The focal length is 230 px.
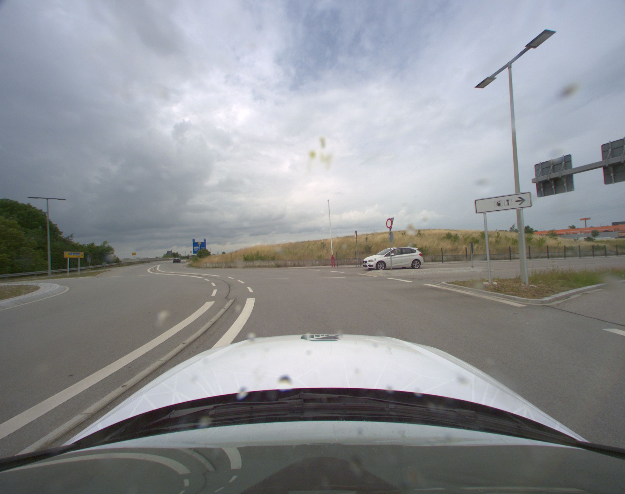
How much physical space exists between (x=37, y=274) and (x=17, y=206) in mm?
21677

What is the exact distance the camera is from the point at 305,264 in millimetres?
25453

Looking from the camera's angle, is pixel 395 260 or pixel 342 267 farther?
pixel 342 267

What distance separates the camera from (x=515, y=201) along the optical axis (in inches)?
300

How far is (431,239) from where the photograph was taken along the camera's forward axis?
34374 millimetres

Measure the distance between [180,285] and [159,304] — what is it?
18.0 ft

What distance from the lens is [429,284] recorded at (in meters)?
9.33

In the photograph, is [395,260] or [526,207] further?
[395,260]

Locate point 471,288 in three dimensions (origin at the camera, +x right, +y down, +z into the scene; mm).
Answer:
(5110, 1392, 7714)

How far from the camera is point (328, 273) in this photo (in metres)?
15.7

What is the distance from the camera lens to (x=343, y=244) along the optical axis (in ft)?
103

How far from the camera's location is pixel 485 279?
9906mm

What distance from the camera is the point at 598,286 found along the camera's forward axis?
776 cm

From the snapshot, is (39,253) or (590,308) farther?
(39,253)

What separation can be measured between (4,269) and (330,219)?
42.2 metres

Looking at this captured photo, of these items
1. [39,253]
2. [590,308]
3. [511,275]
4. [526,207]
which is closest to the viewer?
[590,308]

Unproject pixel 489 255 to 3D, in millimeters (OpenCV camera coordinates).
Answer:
(19948, 1173, 27092)

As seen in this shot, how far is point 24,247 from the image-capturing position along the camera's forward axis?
32.9 m

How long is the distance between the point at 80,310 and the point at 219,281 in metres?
6.83

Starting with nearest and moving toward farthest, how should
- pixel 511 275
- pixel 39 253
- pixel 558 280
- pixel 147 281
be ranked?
pixel 558 280 → pixel 511 275 → pixel 147 281 → pixel 39 253

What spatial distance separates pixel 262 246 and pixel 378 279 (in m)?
27.8

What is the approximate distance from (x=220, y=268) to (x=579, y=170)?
1400 inches

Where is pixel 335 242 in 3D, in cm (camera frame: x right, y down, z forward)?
(280, -42, 3603)
